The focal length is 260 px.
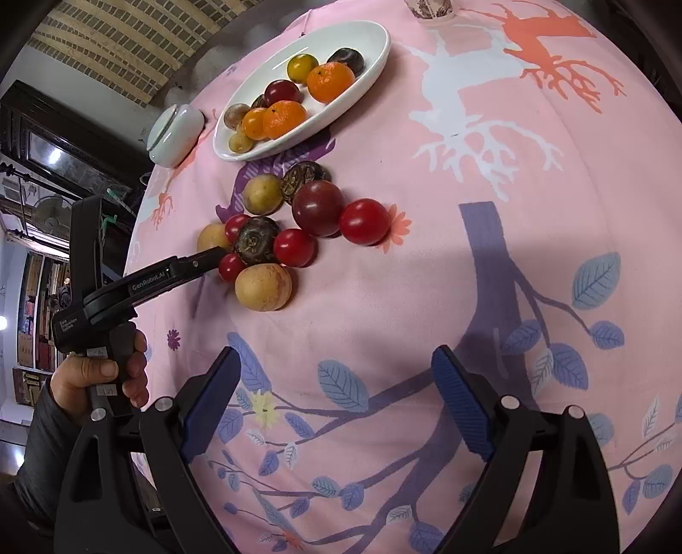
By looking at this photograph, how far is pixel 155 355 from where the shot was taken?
1.004 feet

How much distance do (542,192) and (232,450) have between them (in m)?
0.325

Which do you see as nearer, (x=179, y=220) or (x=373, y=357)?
(x=373, y=357)

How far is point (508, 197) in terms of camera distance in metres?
0.132

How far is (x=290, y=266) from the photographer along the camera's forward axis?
0.207 m

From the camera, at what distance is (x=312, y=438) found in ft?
0.540

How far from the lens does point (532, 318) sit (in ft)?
0.376

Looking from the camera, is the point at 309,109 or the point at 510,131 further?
the point at 309,109

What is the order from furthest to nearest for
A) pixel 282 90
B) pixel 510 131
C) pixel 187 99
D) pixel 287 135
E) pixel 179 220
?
pixel 187 99 → pixel 179 220 → pixel 282 90 → pixel 287 135 → pixel 510 131

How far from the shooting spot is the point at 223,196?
0.934 ft

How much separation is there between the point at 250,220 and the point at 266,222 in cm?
1.4

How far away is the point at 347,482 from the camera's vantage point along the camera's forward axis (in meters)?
0.142

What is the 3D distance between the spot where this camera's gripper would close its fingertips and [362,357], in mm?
38

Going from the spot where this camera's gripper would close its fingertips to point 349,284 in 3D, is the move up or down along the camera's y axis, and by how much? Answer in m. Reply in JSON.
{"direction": "up", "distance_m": 0.033}

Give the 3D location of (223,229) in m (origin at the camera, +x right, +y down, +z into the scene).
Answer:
(-0.114, -0.049, 0.239)

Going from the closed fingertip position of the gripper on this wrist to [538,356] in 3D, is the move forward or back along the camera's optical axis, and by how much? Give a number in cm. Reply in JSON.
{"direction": "back", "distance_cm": 2.1}

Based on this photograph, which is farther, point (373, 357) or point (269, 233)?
point (269, 233)

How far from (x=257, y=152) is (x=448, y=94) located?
178 millimetres

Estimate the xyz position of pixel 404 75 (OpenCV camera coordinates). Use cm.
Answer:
(6.4, -19.8, 19.2)

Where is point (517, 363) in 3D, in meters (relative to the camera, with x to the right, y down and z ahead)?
(0.099, 0.047, 0.114)

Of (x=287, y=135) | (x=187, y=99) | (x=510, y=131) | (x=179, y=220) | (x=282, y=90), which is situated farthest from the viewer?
(x=187, y=99)

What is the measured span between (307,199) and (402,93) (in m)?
0.141

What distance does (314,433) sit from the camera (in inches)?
6.49

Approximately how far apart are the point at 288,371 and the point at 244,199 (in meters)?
0.155

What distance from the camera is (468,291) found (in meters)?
0.138

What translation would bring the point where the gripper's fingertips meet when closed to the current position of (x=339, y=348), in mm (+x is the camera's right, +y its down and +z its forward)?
(0, 10, 42)
